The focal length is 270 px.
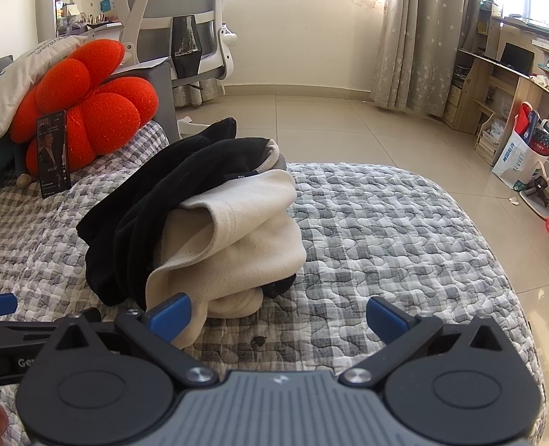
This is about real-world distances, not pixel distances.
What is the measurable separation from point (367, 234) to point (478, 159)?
71.38 inches

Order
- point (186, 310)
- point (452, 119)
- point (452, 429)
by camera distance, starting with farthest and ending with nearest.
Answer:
1. point (452, 119)
2. point (186, 310)
3. point (452, 429)

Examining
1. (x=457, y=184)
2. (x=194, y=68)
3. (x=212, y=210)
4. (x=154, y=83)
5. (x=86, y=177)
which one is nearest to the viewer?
(x=212, y=210)

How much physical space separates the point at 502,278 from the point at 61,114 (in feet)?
2.422

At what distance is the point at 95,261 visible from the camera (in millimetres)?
226

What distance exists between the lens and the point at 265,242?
7.87 inches

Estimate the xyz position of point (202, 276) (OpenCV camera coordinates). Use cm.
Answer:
(-4.5, 3.3, 16.3)

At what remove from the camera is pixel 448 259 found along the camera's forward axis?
273 mm

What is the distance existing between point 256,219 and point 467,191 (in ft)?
4.666

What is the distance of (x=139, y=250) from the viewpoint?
0.178m

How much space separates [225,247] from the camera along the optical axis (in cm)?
17.3

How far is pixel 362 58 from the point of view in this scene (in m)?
1.812

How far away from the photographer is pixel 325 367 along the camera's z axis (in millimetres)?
188

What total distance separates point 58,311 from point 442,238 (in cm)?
47.0

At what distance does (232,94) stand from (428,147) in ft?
4.975

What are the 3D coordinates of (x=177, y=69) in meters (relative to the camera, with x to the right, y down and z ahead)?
(-0.365, -0.579, 0.848)

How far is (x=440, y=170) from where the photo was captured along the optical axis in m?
1.269

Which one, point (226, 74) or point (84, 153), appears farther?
point (226, 74)

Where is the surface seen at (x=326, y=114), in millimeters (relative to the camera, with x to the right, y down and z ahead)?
(358, -753, 1730)

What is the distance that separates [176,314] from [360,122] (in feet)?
5.980

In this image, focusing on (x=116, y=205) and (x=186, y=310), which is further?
(x=116, y=205)

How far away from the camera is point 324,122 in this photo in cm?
161.5

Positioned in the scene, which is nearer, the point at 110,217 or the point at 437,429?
the point at 437,429
